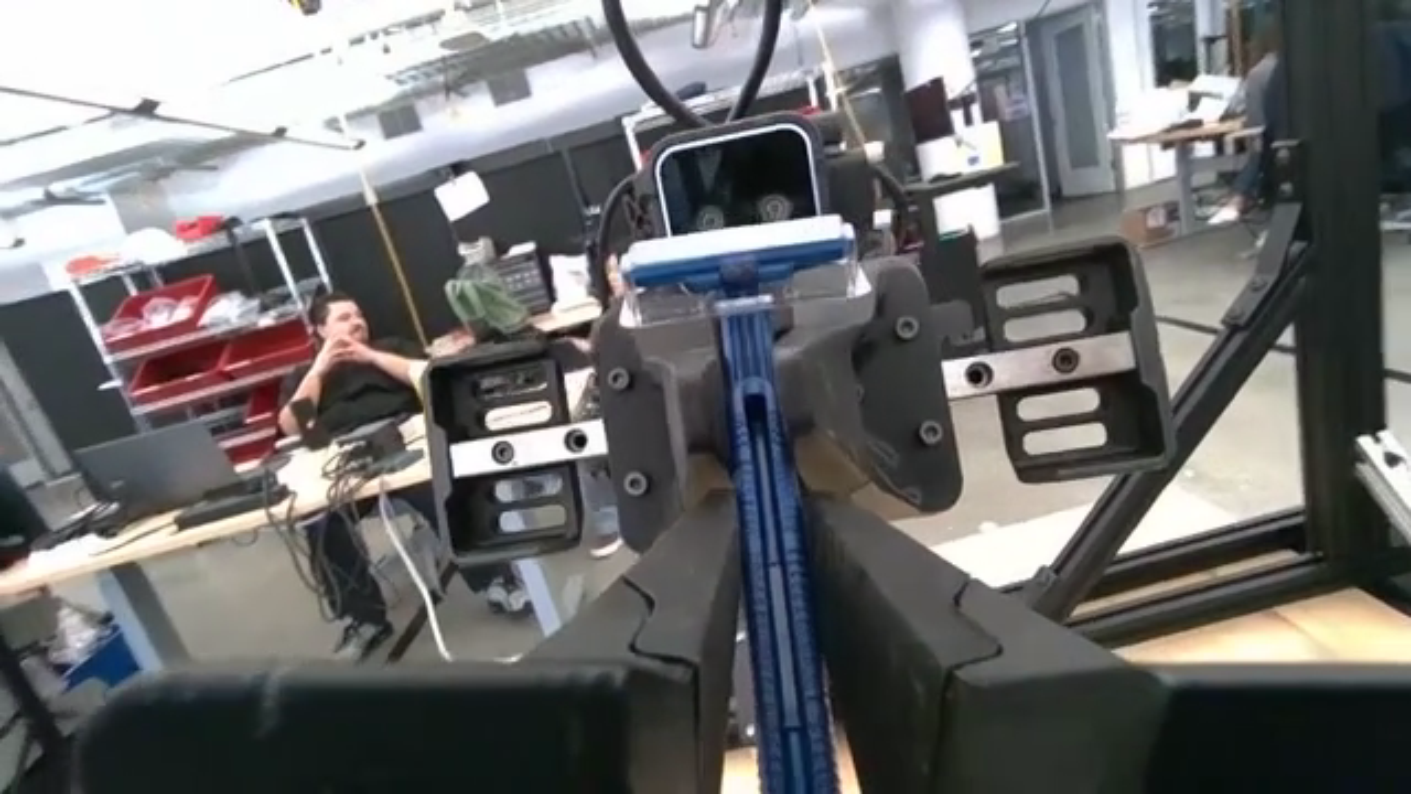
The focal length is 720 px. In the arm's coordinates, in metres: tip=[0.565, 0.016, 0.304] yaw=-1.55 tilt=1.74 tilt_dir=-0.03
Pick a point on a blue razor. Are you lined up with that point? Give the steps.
Blue razor: at (761, 473)
Going straight down, the gripper lands at: (777, 528)
Error right in the picture ≈ 0.000 m
Error up in the picture ≈ -0.006 m, ignoring height (the point only appears above the landing spot because of the viewpoint)
Picture right, in the arm's axes = (cos(yaw), sin(yaw)) = (cos(-1.55), sin(-1.55)) = (0.021, -1.000)
Picture up, in the arm's axes = (-sin(yaw), cos(yaw)) = (1.000, 0.021)
Move = error right · picture right + error up · picture up = 0.000 · (0.021, -1.000) + (-0.006) · (1.000, 0.021) = (-0.006, 0.000) m
New position = tip + move = (0.565, 0.016) + (-0.006, 0.000) = (0.559, 0.016) m
Distance to move = √((-0.006)² + 0.000²) = 0.006 m
Lined up (within 0.02 m)? 0.006 < 0.02, so yes
